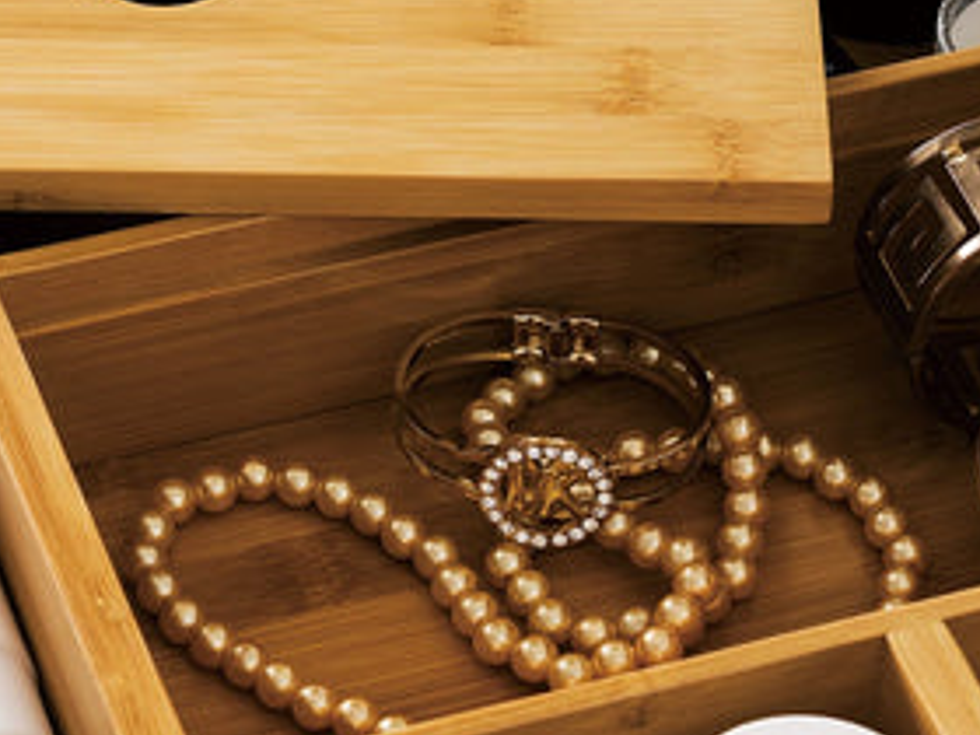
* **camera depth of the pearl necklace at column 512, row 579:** 100.8 cm
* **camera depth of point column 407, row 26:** 97.4 cm
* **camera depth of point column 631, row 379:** 105.4 cm
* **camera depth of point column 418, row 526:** 102.4 cm
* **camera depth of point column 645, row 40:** 97.8 cm
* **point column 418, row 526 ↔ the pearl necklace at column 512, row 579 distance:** 3.0 cm
